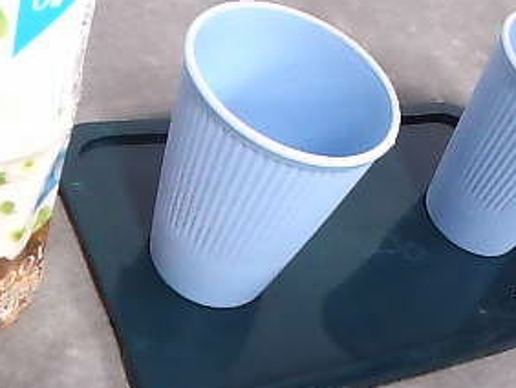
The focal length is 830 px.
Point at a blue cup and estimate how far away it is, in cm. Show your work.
Position in the image: (286, 112)
Endpoints: (252, 298), (304, 14)
Apparent size = √((304 − 252)² + (298 − 14)²) = 289 px
Real size ≈ 12.0 cm
Depth = focal length × real size / apparent size = 830 × 12.0 / 289 = 34.5 cm
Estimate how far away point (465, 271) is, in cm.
43.8
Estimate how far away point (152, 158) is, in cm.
40.5
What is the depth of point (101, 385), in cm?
32.6
